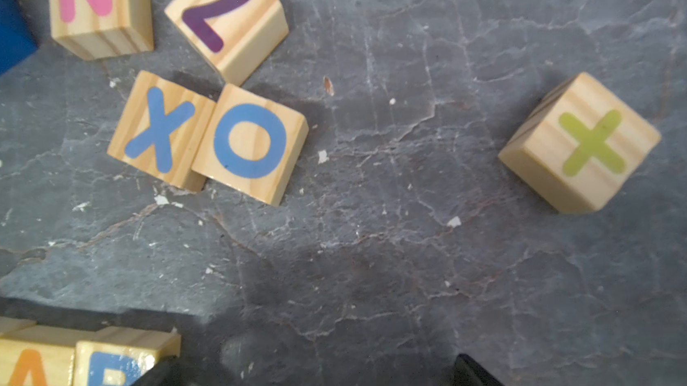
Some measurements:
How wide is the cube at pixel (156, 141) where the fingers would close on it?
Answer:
roughly 2.9 centimeters
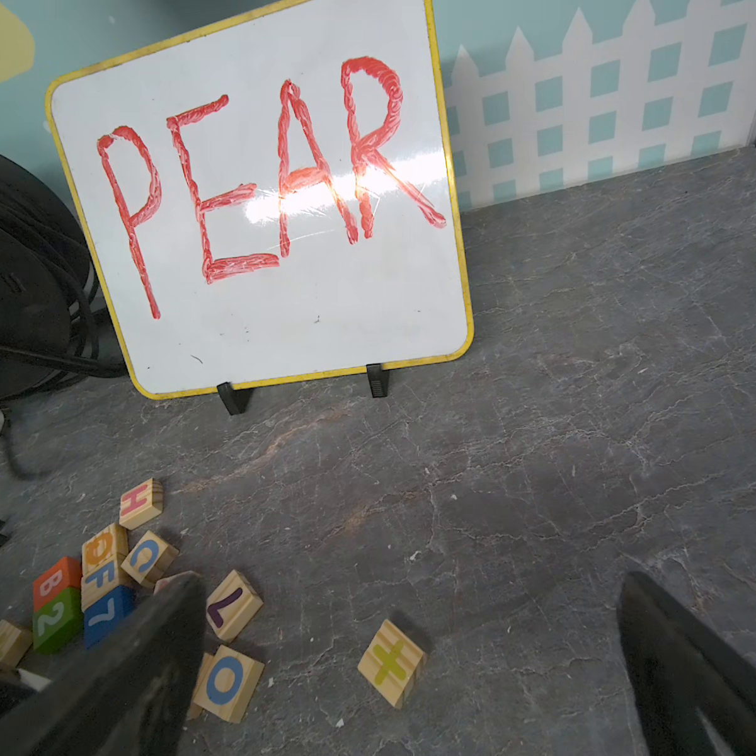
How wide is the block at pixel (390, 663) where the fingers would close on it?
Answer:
roughly 3.1 centimeters
